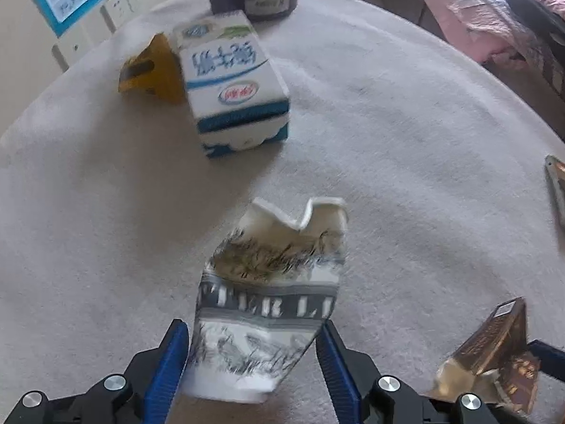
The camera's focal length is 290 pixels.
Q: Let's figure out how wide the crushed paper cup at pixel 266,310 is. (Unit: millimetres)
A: It measures about 52 mm.
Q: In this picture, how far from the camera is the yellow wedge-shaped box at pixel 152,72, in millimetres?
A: Looks like 162 mm.
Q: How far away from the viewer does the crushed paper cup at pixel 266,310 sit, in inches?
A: 4.2 in, roughly.
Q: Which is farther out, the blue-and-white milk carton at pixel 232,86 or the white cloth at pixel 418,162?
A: The white cloth is further away.
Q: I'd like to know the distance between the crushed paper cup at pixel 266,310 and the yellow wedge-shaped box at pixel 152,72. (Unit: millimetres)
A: Around 171 mm.
